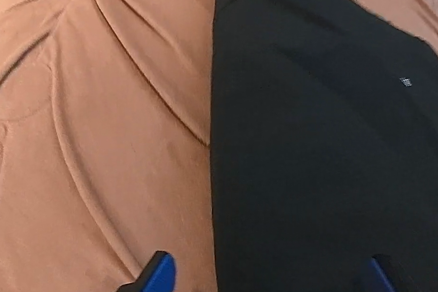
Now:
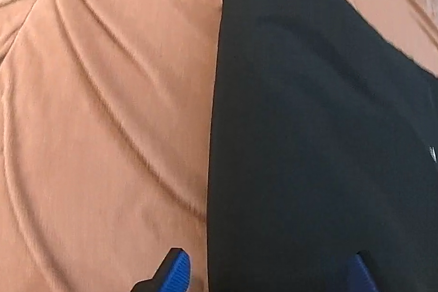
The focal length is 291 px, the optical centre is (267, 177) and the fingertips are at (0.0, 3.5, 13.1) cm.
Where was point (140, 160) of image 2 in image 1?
[166, 106]
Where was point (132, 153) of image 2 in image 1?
[160, 101]
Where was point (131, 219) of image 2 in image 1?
[158, 151]
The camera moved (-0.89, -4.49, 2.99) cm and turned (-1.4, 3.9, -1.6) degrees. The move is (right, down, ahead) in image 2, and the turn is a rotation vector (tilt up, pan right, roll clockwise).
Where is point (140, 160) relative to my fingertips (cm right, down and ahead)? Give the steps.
Same point in image 1: (166, 106)
Lens distortion: large, but it mostly cancels out here
With the camera's turn undone = (166, 106) rotated by (1.4, -3.9, 1.6) degrees = (145, 93)
Disparity in y = 93 - 160 = -67 px
Pixels from centre = 93 - 177 = -84 px
Depth = (focal length · move down - pixels from centre · move ahead) / disparity = (291 · (-4.49) - (-84) · 2.99) / (-67) = (-1306.59 - (-251.16)) / (-67) = -1055.43 / (-67) = 15.8 cm
Right of the camera ≈ -7.4 cm
Down from the camera ≈ -1.0 cm
From the fingertips = (right, down, depth) - fingertips = (-7.4, -1.0, 15.8) - (0.0, 3.5, 13.1) = (-7.4, -4.5, 2.7) cm
Would the fingertips close on that exact spot? no
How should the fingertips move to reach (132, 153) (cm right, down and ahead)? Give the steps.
Same point in image 1: (160, 101)
Lens distortion: too large to triangulate
Depth ≈ 15.1 cm
Right of the camera ≈ -7.6 cm
Down from the camera ≈ -1.4 cm
From the fingertips = (right, down, depth) - fingertips = (-7.6, -1.4, 15.1) - (0.0, 3.5, 13.1) = (-7.6, -4.9, 2.0) cm
Would the fingertips close on that exact spot? no
